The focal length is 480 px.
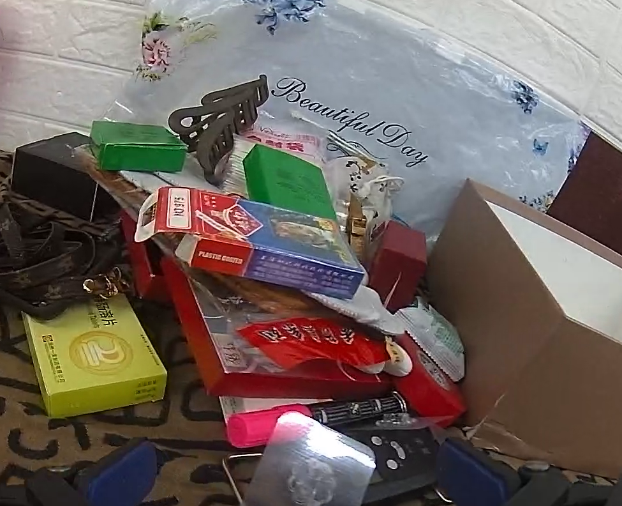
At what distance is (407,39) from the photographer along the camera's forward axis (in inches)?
16.71

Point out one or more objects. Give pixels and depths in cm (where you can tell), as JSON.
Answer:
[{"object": "plastic bag", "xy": [366, 85], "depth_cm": 44.6}, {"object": "card box", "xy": [264, 246], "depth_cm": 22.1}, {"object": "clear adhesive hook", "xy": [312, 472]}]

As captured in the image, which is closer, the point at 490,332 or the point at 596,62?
the point at 490,332

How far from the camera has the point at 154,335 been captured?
0.277m

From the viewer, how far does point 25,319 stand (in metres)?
0.229

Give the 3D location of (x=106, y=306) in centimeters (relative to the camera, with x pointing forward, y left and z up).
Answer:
(25.9, 11.9, -2.9)

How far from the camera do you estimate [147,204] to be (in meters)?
0.237

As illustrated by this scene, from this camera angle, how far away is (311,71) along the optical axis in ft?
1.447

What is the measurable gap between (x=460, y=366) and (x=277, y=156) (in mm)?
195

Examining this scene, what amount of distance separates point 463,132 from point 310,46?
173 millimetres

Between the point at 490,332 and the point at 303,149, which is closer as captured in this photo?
the point at 490,332

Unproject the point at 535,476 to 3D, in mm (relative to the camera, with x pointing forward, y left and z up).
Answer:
(85, -49, -46)

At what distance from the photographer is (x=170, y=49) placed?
423 mm

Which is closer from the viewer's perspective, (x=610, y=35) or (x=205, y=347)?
(x=205, y=347)

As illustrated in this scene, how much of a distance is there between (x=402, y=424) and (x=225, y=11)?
387 mm

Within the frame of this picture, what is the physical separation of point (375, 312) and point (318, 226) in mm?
58

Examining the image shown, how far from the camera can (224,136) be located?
1.186ft

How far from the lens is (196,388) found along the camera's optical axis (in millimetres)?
251
